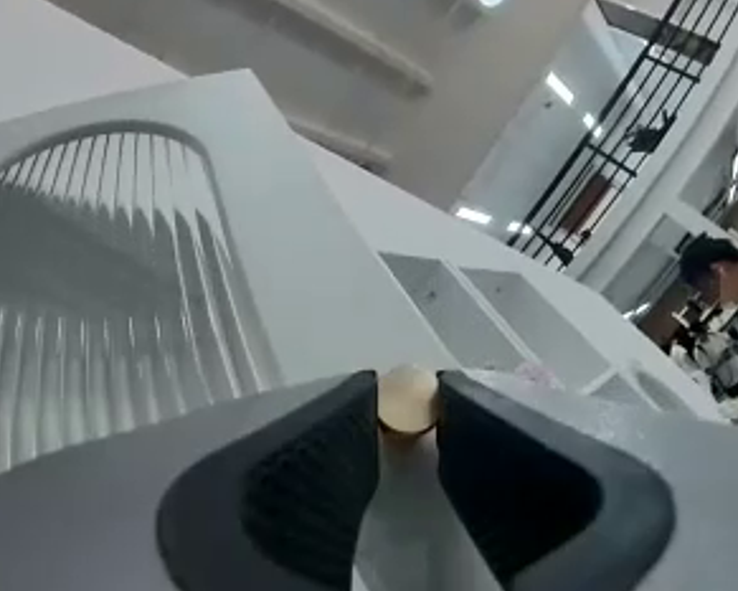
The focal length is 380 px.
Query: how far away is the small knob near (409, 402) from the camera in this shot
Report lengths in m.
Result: 0.11
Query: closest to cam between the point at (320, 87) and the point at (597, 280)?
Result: point at (597, 280)
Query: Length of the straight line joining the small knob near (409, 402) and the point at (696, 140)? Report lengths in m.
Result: 4.80
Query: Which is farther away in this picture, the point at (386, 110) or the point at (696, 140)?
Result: point at (386, 110)
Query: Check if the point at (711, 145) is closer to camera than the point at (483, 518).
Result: no
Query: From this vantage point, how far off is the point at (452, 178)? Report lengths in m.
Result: 5.75
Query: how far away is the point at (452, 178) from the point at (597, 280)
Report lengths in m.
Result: 2.77
